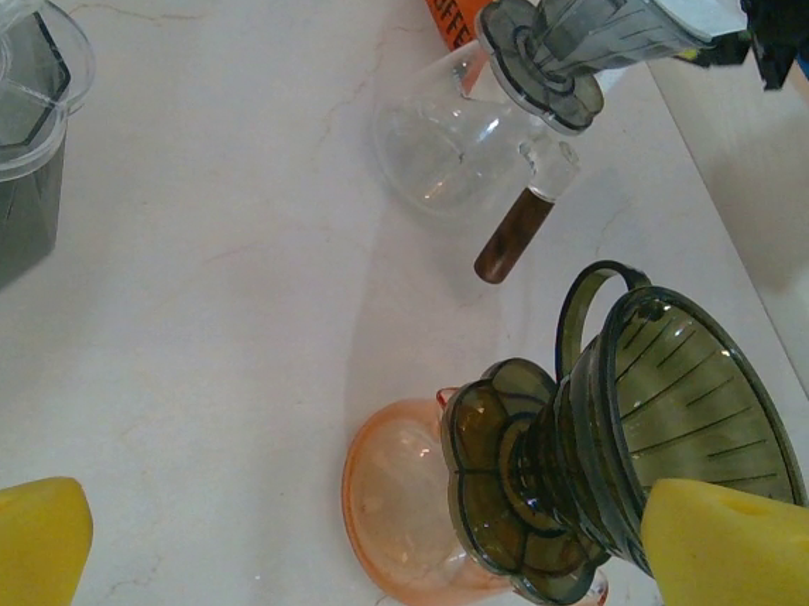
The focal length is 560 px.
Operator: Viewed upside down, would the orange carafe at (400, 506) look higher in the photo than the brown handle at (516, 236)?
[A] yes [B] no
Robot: A
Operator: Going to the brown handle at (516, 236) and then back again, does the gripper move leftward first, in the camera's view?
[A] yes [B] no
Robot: B
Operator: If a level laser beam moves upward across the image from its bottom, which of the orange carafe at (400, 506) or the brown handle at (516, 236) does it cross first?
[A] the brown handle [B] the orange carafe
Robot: B
